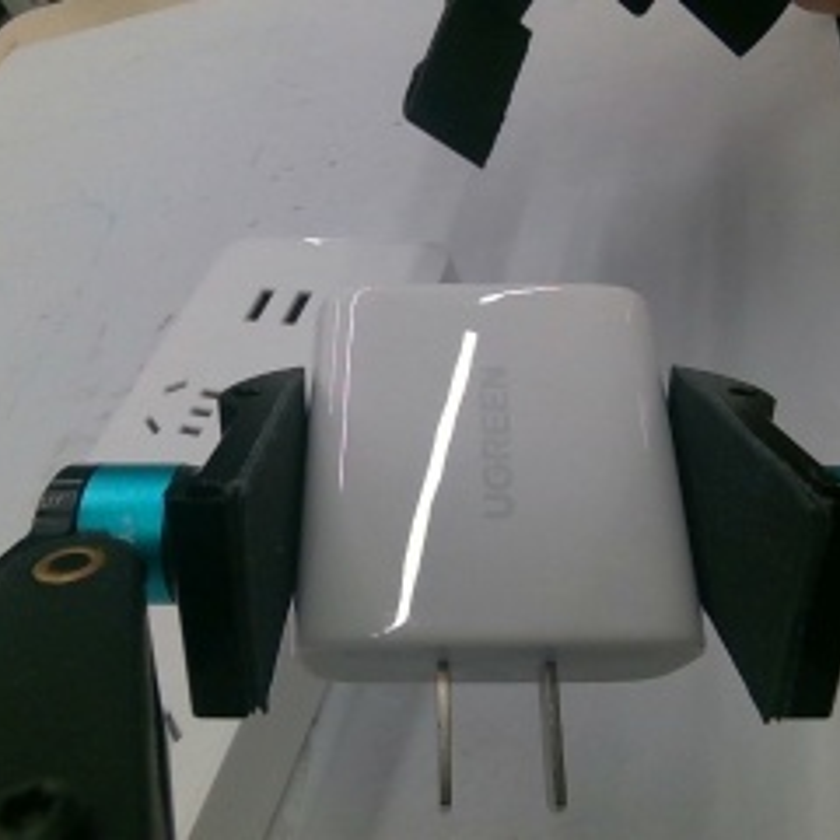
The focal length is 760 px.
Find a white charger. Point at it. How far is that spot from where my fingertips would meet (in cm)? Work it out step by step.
Where the fingertips would meet: pixel (485, 469), depth: about 11.4 cm
White charger: pixel (498, 568), depth: about 7.7 cm
Forward = object depth - fingertip depth = 7.7 - 11.4 = -3.7 cm
Right of the fingertips: about -0.2 cm
Down from the fingertips: about 0.8 cm
Total distance = sqrt(forward^2 + right^2 + down^2) = sqrt((-3.7)^2 + (-0.2)^2 + 0.8^2) = 3.8 cm
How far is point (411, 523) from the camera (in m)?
0.08
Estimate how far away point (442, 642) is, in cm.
7.5
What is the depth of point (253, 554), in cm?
6.9
